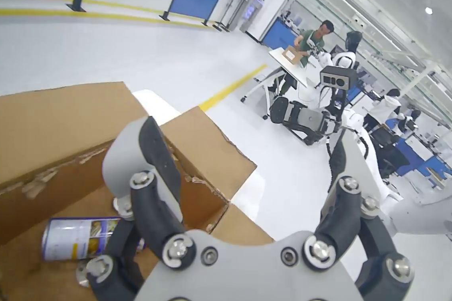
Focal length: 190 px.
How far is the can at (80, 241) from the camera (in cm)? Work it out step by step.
Real size ≈ 6.4 cm
Endpoints: (80, 217), (81, 259)
Size in pixels = √((81 − 80)² + (259 − 217)²) = 42 px
Depth = focal length × real size ÷ size in pixels = 190 × 6.4 ÷ 42 = 29.0 cm
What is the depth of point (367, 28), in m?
5.70
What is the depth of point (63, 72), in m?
1.29
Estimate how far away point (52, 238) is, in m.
0.26
